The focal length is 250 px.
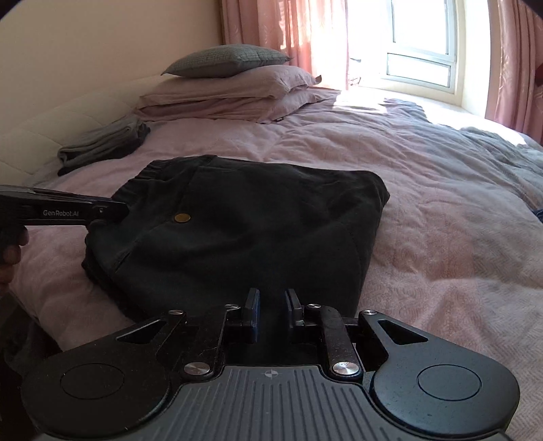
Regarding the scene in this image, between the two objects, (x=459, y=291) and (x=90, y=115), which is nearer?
(x=459, y=291)

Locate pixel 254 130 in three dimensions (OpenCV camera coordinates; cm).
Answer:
(-4.9, -29.1, 66.0)

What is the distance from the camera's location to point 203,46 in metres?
1.575

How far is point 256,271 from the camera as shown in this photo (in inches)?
6.86

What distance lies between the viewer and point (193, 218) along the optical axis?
0.220m

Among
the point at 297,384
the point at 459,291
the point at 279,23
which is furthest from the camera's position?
the point at 279,23

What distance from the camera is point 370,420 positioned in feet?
0.128

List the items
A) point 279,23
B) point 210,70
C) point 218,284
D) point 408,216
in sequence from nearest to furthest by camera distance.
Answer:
point 218,284 < point 408,216 < point 210,70 < point 279,23

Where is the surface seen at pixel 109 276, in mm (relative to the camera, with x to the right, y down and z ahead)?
(-132, 34, 173)

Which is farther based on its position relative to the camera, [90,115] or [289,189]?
[90,115]

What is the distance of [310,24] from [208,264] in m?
1.944

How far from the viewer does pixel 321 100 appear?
100.3 cm

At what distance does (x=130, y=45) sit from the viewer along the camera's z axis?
101.3 cm

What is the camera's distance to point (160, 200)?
0.245m

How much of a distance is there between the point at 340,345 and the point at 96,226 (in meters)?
0.246

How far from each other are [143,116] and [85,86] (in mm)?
442

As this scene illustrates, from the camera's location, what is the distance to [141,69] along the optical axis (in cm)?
115.7

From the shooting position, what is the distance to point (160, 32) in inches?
45.77

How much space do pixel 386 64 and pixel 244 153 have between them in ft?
7.613

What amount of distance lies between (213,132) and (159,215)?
1.728 ft

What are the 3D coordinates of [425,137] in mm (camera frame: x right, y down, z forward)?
(434, -276, 583)

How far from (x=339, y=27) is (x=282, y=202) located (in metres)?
1.805
